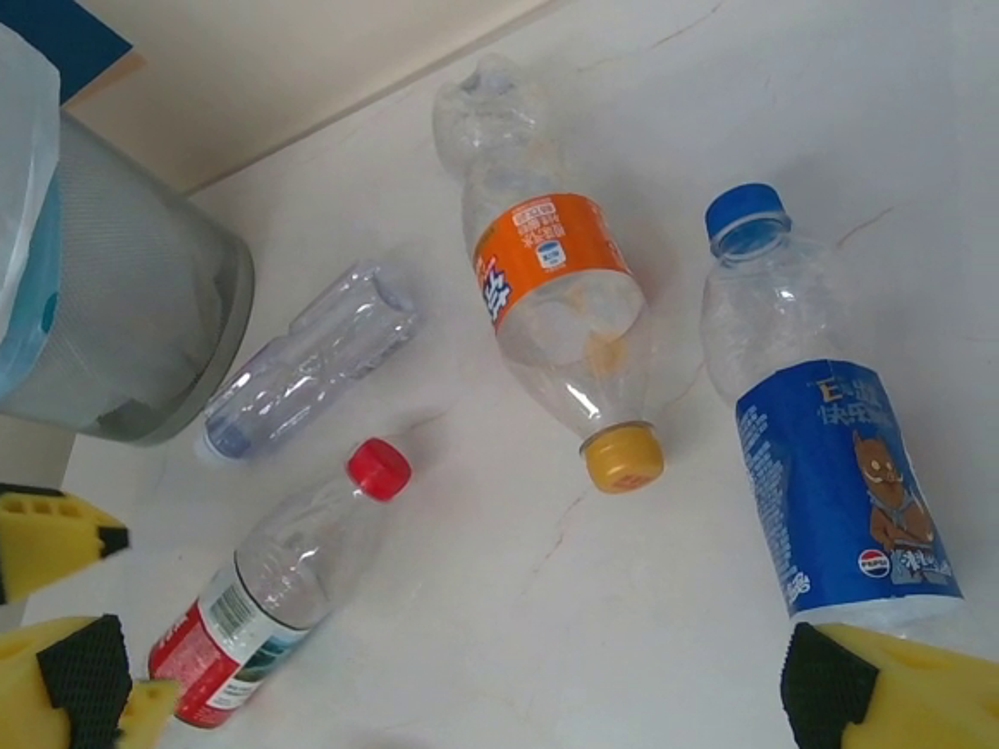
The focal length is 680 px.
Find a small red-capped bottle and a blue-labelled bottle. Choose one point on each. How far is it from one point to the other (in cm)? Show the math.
Small red-capped bottle: pixel (298, 566), depth ≈ 36.5 cm
Blue-labelled bottle: pixel (848, 519), depth ≈ 19.7 cm
Offset in the image plane ≈ 20.5 cm
Depth offset = 36.5 - 19.7 = 16.8 cm
Distance = √(offset in the image plane² + depth offset²) = √(20.5² + 16.8²) = 26.5 cm
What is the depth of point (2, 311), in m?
0.41
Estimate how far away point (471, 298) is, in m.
0.41
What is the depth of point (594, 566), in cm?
30.7
